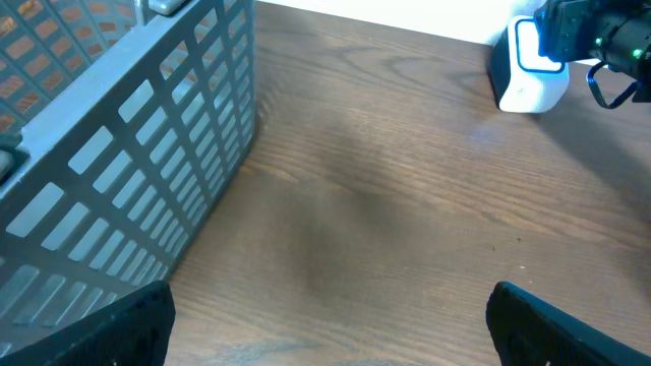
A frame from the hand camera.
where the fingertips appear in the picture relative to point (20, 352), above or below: Above.
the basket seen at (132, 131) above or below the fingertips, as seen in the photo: Above.
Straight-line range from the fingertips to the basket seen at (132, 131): 15.7 cm.
